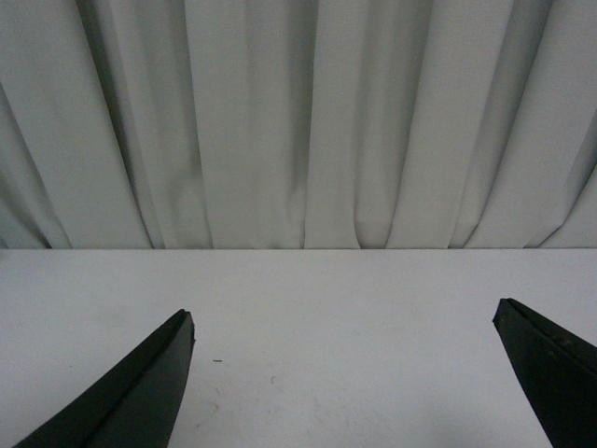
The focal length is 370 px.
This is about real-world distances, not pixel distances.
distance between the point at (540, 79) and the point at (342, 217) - 0.289 metres
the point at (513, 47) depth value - 0.417 metres
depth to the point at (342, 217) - 0.544 metres
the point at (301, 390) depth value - 0.374 metres
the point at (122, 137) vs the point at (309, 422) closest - The point at (309, 422)
